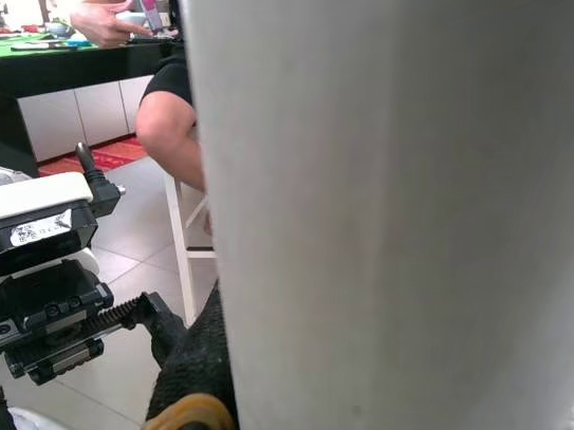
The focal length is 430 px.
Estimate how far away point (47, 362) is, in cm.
20.3
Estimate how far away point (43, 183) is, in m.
0.186
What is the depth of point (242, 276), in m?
0.063
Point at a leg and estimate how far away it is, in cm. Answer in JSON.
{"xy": [166, 118], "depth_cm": 85.9}
